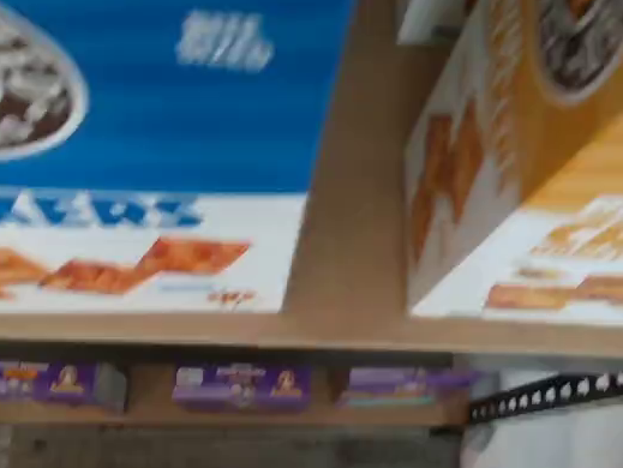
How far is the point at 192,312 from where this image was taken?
0.953 ft

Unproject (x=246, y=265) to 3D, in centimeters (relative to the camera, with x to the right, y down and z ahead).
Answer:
(-2.0, 1.0, 22.5)

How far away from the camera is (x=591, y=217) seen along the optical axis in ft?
0.56

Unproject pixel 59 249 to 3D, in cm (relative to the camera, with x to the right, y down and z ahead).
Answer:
(-7.0, 0.4, 20.2)

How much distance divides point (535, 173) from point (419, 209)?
0.388 ft

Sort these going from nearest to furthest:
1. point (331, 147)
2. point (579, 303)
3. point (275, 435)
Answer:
1. point (579, 303)
2. point (331, 147)
3. point (275, 435)

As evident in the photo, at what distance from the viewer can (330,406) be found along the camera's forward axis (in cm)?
93.8

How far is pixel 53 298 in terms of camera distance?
25.7 centimetres

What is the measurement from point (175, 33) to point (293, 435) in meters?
0.93

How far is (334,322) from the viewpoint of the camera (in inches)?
11.67

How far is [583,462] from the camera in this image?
3.055 ft

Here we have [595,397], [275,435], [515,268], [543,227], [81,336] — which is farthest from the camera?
[275,435]

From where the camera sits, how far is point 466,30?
8.93 inches

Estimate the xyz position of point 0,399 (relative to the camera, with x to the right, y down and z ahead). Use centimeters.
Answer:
(-31.4, 16.7, 73.6)

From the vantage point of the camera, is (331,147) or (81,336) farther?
(331,147)

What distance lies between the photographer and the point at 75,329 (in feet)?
0.95

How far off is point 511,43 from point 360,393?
66.5 centimetres

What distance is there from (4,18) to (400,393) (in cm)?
75.3

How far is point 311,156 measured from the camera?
0.15 m

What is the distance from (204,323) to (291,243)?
0.10 metres

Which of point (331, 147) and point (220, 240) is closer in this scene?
point (220, 240)

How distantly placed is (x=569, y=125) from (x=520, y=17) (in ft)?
0.15

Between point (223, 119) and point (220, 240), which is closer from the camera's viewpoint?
point (223, 119)
